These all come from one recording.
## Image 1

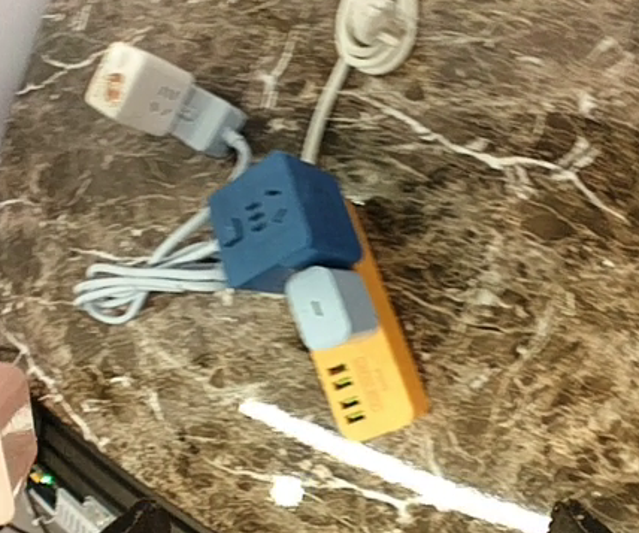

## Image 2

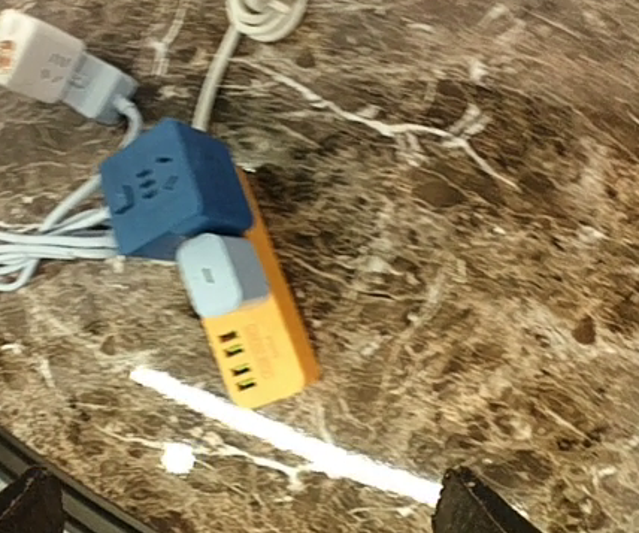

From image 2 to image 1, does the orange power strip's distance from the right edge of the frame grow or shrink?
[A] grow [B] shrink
B
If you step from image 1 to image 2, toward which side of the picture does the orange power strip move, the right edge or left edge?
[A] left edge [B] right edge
A
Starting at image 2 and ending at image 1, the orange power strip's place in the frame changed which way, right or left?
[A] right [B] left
A
